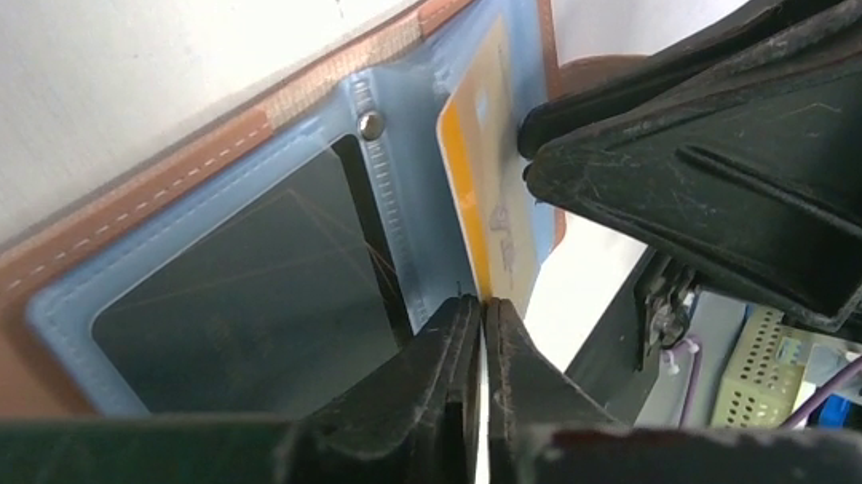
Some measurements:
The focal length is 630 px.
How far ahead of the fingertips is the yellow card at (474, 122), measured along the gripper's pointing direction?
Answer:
1.0 in forward.
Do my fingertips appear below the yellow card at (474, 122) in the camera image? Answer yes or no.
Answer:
Yes.
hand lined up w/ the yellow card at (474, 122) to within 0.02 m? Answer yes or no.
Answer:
no
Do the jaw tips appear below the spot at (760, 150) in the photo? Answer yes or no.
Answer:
Yes.
